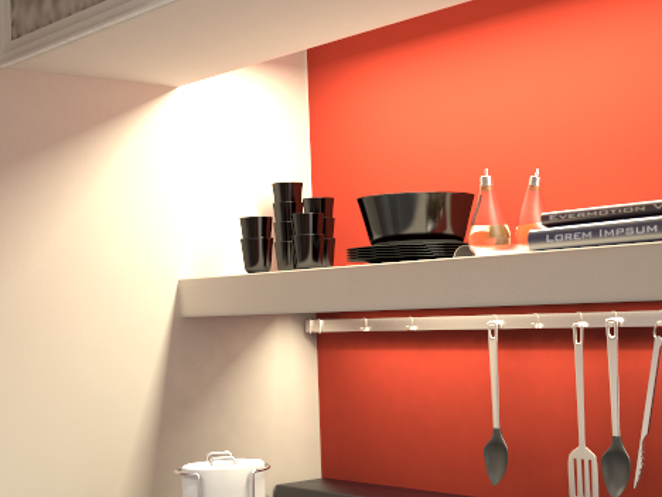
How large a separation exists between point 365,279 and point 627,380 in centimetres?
51

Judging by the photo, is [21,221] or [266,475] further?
[266,475]

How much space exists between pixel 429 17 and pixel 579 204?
23.0 inches

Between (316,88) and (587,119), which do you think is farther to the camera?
(316,88)

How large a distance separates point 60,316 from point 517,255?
1.05 m

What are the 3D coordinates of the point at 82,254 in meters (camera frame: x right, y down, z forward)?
(-0.51, 0.01, 2.62)

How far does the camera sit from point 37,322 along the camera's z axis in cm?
255

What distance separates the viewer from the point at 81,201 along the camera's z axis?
2.62m

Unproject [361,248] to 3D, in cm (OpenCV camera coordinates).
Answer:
(6, 0, 239)

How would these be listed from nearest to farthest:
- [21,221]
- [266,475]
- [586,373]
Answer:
[586,373] → [21,221] → [266,475]

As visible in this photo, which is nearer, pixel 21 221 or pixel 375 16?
pixel 375 16

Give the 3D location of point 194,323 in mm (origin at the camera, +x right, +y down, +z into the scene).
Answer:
(-298, 165, 2772)

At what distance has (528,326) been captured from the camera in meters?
2.39

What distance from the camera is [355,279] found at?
2.28 metres

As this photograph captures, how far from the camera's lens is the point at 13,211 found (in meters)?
2.53

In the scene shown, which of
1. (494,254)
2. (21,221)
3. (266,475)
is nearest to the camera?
(494,254)

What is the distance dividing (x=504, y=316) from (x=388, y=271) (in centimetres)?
35

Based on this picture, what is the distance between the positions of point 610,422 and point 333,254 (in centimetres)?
75

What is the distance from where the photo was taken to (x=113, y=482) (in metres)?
2.63

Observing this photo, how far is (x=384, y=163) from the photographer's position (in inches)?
110

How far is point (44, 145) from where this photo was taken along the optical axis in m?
2.58

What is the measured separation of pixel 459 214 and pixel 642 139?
1.24 ft

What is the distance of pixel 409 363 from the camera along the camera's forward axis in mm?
2717
